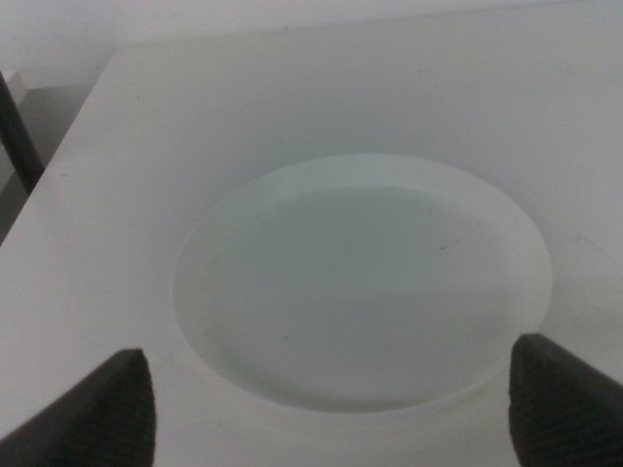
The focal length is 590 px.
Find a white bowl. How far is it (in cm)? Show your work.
Location: (357, 278)
Edges: (174, 283), (550, 283)
Span in pixels = 550 − 174 = 376 px
True span ≈ 18.5 cm
Depth = focal length × true span ÷ span in pixels = 590 × 18.5 ÷ 376 = 29.0 cm
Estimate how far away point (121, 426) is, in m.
0.101
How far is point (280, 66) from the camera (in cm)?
54.0
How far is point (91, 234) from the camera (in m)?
0.365
